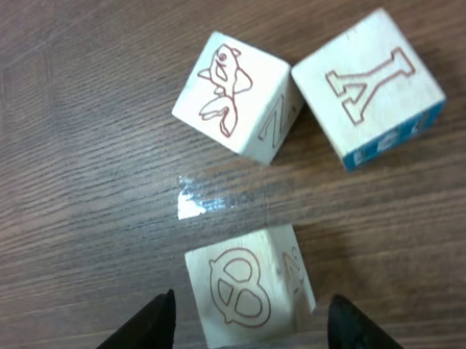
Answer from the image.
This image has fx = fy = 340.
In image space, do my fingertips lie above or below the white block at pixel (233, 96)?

below

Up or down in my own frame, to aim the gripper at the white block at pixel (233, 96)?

up

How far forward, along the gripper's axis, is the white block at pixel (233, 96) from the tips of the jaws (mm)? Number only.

34

